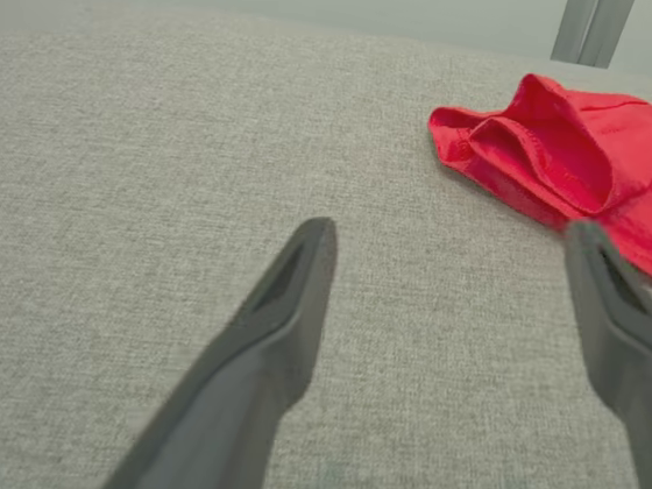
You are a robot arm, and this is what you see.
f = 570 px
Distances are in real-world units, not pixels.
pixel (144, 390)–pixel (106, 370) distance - 1.3 centimetres
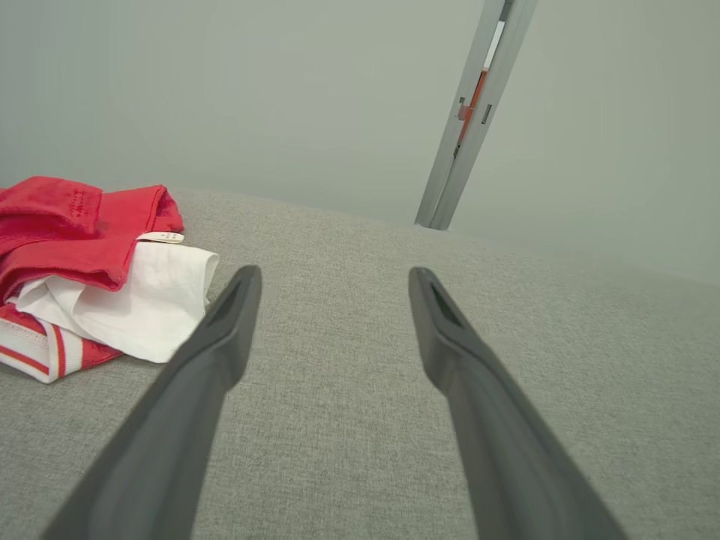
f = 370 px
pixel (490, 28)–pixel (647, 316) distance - 50.5 centimetres
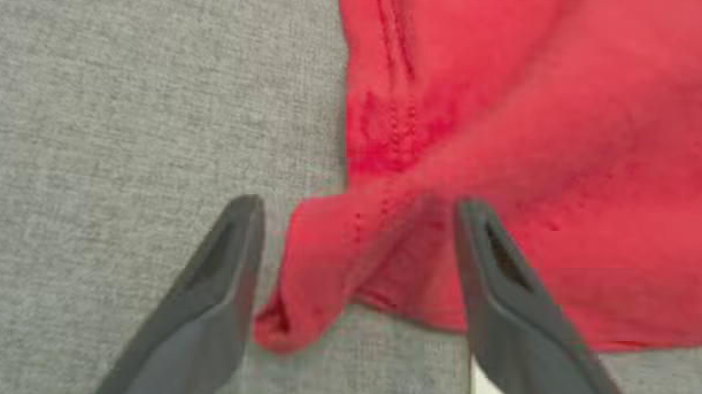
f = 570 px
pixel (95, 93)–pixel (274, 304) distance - 6.8 centimetres
